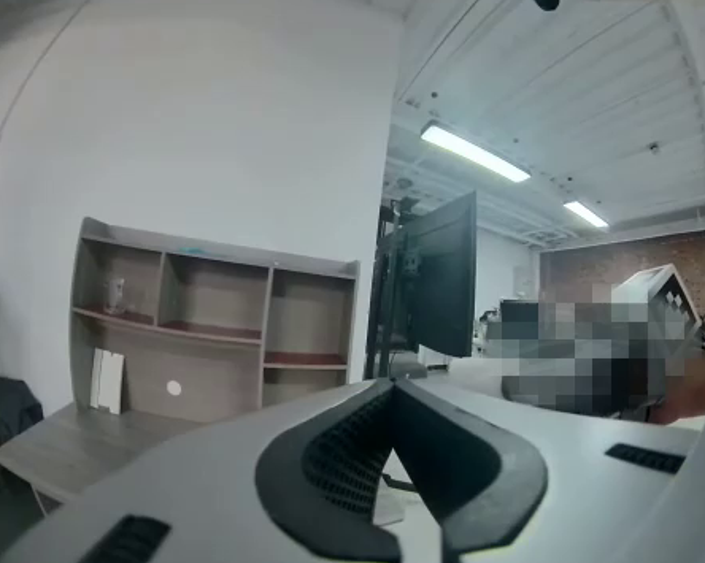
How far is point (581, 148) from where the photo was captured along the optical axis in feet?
5.136

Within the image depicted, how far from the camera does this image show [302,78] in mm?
822

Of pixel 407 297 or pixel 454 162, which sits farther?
pixel 454 162

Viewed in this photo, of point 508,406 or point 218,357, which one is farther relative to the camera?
point 218,357

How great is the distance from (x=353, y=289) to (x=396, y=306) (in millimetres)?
685

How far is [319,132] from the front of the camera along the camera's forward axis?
0.847 meters

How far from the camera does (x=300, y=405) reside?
9.3 cm

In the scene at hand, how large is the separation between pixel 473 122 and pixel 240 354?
99.26 inches

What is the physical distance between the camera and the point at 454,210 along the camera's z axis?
39.60 inches

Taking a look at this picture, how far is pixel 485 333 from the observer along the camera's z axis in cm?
262.8

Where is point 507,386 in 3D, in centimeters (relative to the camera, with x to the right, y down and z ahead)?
(12.1, 8.8, 16.3)

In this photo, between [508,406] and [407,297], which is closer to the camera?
[508,406]

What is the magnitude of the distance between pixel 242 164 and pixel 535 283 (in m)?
5.276

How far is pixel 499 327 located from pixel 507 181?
1880 millimetres

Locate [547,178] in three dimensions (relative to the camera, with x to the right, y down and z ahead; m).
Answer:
(2.480, -1.303, 2.292)

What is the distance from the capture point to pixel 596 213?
2096mm

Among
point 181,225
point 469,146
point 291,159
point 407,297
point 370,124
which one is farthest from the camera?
point 469,146

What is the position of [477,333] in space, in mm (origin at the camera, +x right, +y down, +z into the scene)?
(1562, 700, 2779)

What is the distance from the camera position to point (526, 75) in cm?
109.5

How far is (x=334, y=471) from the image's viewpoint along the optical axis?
0.072 metres

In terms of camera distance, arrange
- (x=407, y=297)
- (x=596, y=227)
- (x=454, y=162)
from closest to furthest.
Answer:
(x=407, y=297)
(x=454, y=162)
(x=596, y=227)

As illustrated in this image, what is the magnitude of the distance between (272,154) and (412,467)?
0.953 metres

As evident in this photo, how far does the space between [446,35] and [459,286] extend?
1649mm
